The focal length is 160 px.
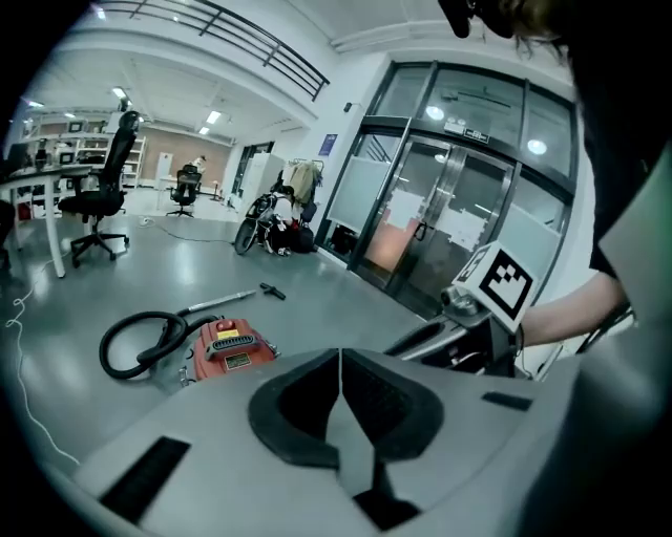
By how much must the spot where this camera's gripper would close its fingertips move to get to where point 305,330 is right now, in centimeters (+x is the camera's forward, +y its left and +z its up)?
(99.3, 25.8, -40.0)

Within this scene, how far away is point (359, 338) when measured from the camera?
1253 millimetres

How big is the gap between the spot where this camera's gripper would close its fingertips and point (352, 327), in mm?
1329

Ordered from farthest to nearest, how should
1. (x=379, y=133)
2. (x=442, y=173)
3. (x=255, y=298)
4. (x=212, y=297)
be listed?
(x=379, y=133)
(x=442, y=173)
(x=255, y=298)
(x=212, y=297)

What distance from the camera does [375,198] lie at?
2.416m

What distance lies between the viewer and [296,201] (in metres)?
2.437

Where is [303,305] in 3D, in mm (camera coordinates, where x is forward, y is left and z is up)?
(1365, 312, -325)

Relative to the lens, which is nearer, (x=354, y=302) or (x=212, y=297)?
(x=212, y=297)

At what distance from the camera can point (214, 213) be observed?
3590 mm

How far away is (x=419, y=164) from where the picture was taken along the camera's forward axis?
1924 millimetres

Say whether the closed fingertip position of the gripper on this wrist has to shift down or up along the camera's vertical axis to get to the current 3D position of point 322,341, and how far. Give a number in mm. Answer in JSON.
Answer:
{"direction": "down", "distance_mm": 468}

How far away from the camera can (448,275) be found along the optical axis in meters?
1.865

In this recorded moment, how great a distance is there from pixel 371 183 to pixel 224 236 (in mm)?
2448

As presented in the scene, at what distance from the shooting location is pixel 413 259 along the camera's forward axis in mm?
2138

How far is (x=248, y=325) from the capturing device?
0.464 metres

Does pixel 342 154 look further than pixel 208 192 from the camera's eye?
No

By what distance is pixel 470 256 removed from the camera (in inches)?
66.15

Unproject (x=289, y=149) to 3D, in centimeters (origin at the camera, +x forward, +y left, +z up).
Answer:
(310.2, 116.7, 280.5)

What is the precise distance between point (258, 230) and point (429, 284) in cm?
235.9

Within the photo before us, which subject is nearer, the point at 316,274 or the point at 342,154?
the point at 316,274

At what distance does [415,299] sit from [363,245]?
115.9 cm

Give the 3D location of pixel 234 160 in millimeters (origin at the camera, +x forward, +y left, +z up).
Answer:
(5233, 4430, 4599)

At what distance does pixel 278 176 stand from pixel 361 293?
2818mm

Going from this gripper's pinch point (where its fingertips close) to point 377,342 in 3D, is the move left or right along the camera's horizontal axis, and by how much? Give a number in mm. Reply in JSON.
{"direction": "right", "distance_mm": 323}

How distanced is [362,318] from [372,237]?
1416mm

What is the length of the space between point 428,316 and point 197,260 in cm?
287.0

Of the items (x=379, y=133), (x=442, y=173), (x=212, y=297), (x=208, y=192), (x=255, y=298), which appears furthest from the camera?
(x=208, y=192)
